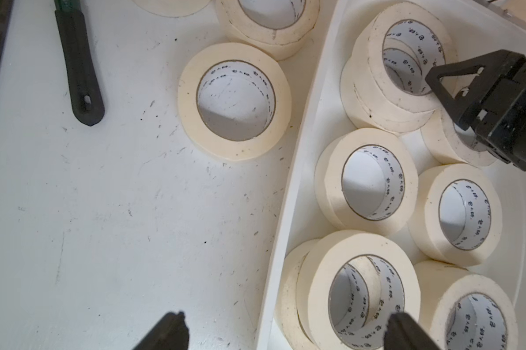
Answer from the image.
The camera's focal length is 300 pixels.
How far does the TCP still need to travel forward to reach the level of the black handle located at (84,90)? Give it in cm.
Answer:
Still 22.0cm.
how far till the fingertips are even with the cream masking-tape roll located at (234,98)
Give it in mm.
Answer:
About 269mm.
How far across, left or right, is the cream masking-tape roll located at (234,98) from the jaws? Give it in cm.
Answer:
I'd say 6.0cm to the left.
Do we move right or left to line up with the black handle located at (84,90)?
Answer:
From what I can see, left.
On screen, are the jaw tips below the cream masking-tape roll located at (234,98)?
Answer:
Yes.
